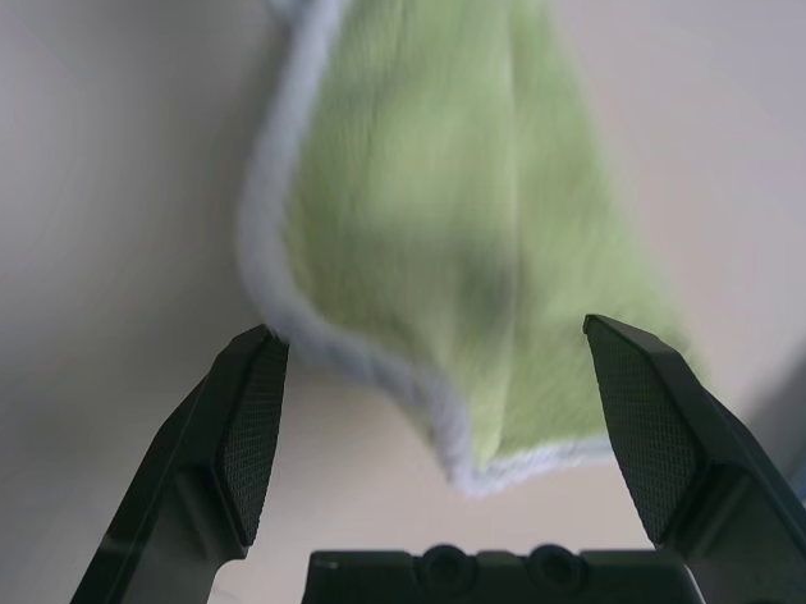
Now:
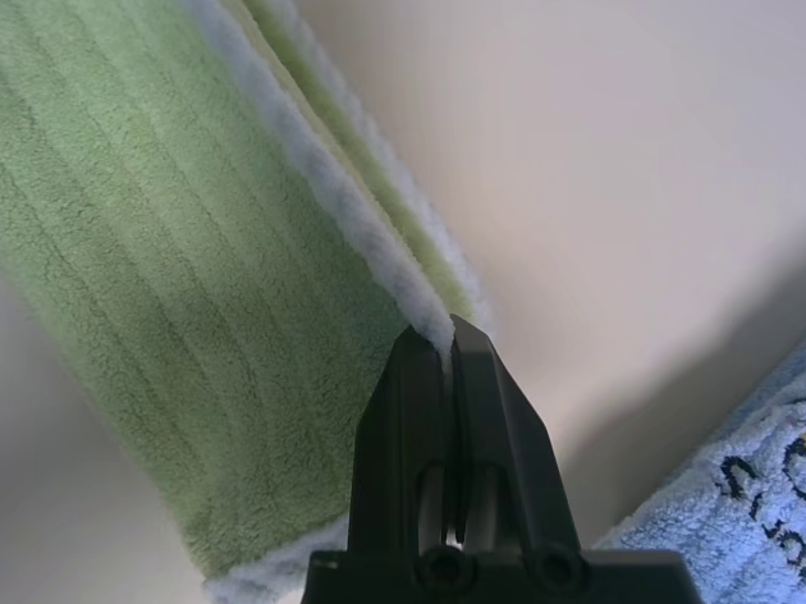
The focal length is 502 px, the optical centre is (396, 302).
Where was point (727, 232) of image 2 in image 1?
out of view
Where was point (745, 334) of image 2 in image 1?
out of view
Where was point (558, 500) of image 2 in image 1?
on the gripper
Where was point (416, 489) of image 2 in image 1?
on the gripper
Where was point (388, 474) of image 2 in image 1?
on the gripper
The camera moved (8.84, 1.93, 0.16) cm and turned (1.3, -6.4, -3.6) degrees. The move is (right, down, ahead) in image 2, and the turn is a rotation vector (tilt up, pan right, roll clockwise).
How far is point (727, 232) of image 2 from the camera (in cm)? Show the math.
Same point in image 1: out of view, so can't triangulate
Depth: about 18.6 cm
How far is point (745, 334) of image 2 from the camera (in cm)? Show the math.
Same point in image 1: out of view, so can't triangulate
Depth: about 18.8 cm
